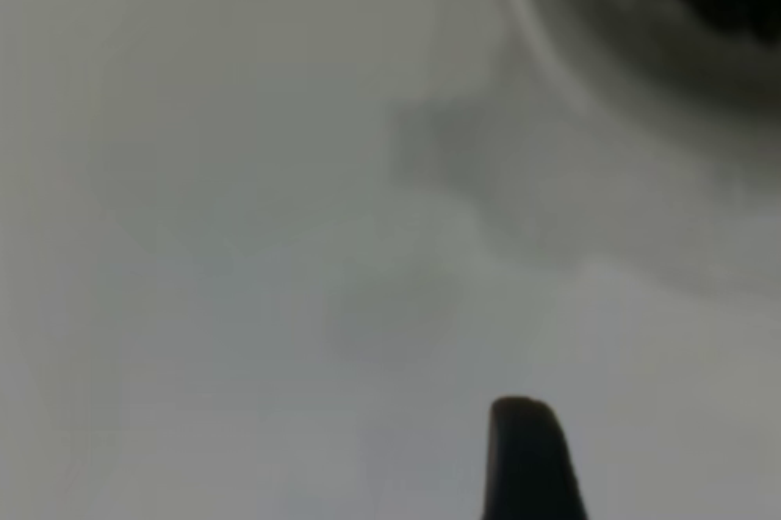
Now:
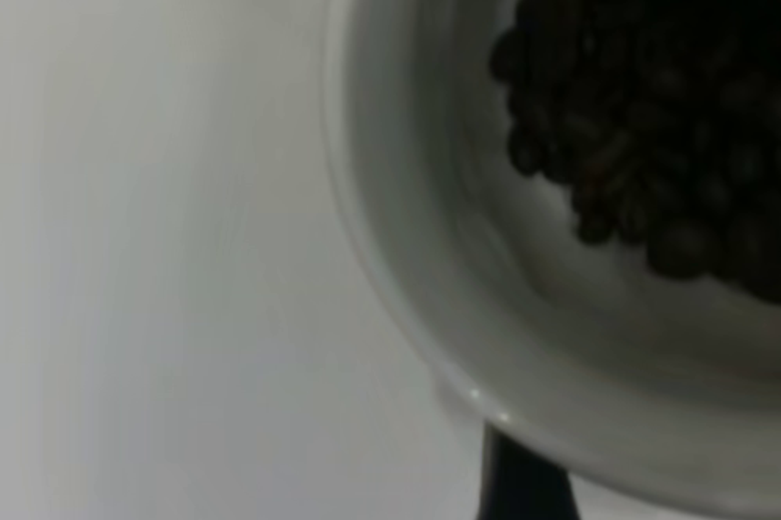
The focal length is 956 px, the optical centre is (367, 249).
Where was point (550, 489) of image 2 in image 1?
on the gripper
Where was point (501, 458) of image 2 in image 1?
on the gripper
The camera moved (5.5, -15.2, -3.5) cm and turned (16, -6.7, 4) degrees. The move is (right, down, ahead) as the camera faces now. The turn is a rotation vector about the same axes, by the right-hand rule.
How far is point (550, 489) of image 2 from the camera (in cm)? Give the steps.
In image 1: it moves with the camera, so can't triangulate
Depth by eye ≈ 10.2 cm
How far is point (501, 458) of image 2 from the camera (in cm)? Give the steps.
In image 1: it moves with the camera, so can't triangulate
Depth by eye ≈ 11.0 cm
